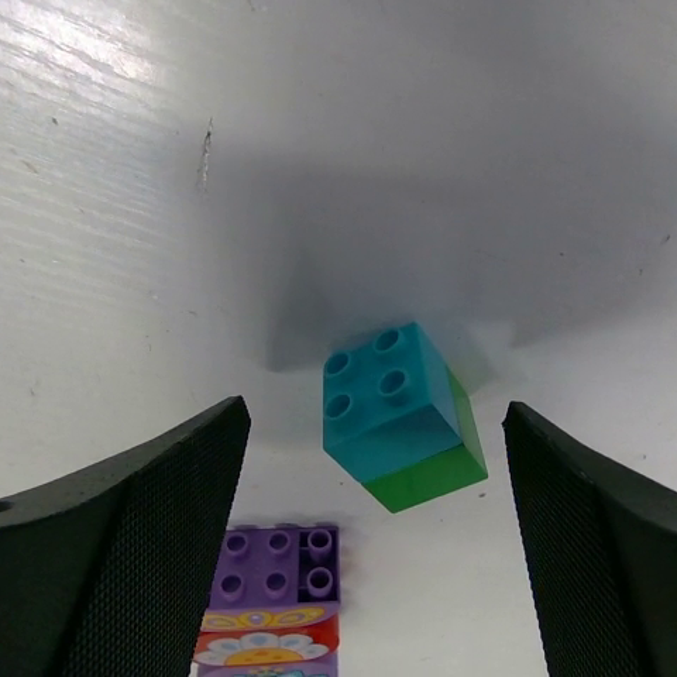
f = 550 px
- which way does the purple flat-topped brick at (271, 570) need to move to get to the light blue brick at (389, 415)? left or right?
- right
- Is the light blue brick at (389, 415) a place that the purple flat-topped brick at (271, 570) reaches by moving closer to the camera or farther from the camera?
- closer
